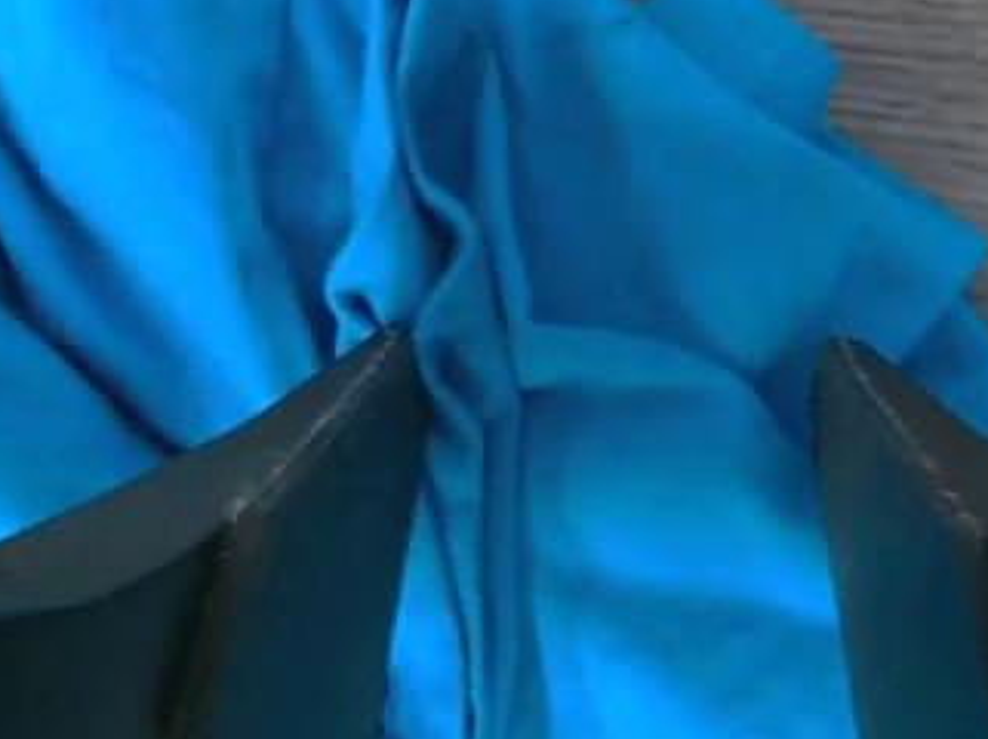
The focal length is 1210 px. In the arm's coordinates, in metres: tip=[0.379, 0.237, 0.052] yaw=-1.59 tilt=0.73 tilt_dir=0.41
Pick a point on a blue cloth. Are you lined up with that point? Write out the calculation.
Blue cloth: pixel (81, 96)
Going straight down, the gripper lands at: (613, 365)
Error right in the image: about -0.056 m
Error up in the image: about 0.034 m
Image right, in the arm's axes = (cos(yaw), sin(yaw)) = (cos(-1.59), sin(-1.59)) = (-0.019, -1.000)
Image up, in the arm's axes = (-sin(yaw), cos(yaw)) = (1.000, -0.019)
Move = error right * image right + error up * image up = -0.056 * (-0.019, -1.000) + 0.034 * (1.000, -0.019) = (0.035, 0.055) m
Goal = tip + move = (0.379, 0.237) + (0.035, 0.055) = (0.414, 0.292) m
Length of the move = sqrt(0.035^2 + 0.055^2) = 0.065 m
Lined up (within 0.02 m)? 0.065 >= 0.02, so no
